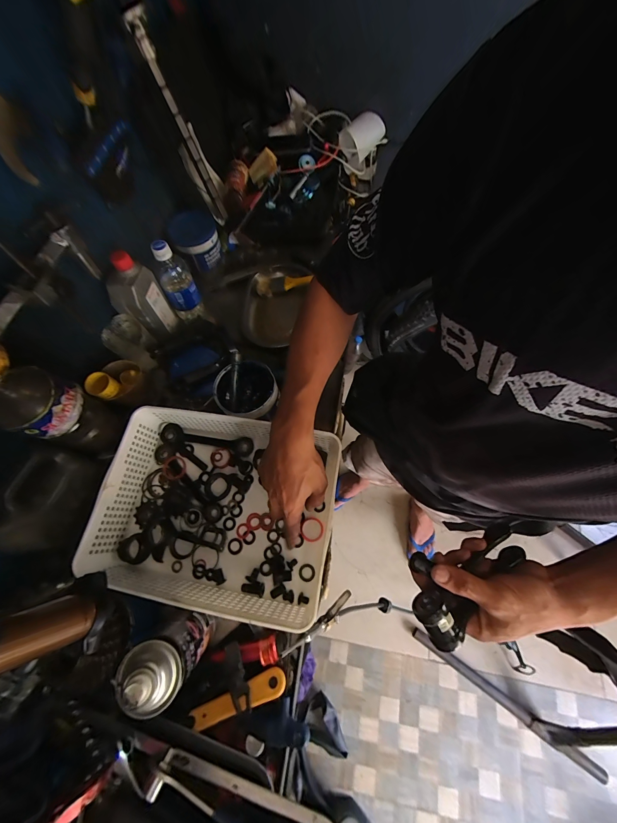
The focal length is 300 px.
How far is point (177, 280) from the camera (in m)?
0.556
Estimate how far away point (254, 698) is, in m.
0.375
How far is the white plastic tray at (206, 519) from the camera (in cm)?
44.4
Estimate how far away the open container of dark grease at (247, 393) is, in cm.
50.5
